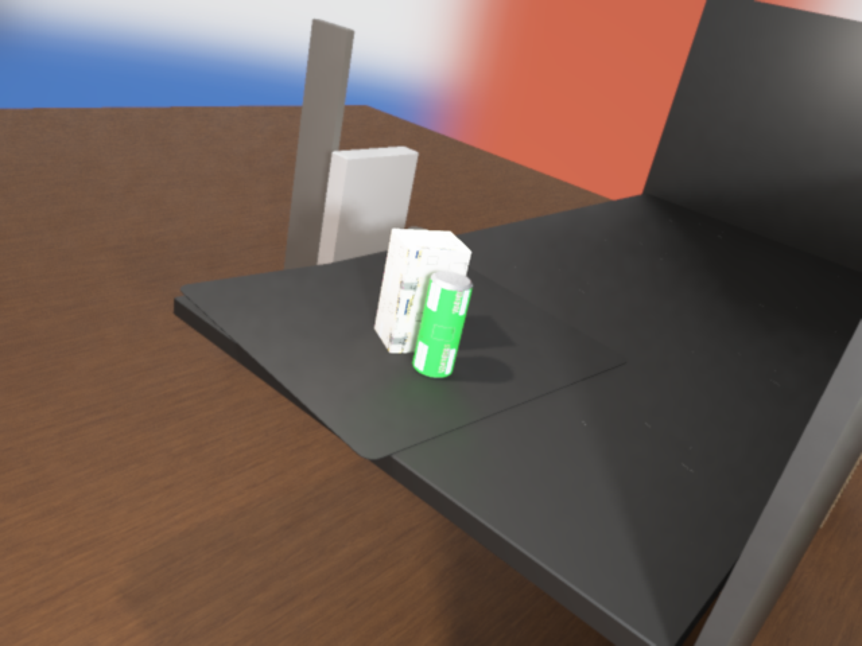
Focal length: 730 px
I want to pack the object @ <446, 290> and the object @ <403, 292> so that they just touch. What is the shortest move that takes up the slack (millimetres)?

17

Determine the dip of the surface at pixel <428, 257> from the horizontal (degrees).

88

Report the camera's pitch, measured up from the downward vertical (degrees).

64

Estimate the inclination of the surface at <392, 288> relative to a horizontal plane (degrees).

90

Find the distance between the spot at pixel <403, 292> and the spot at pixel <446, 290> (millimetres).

79

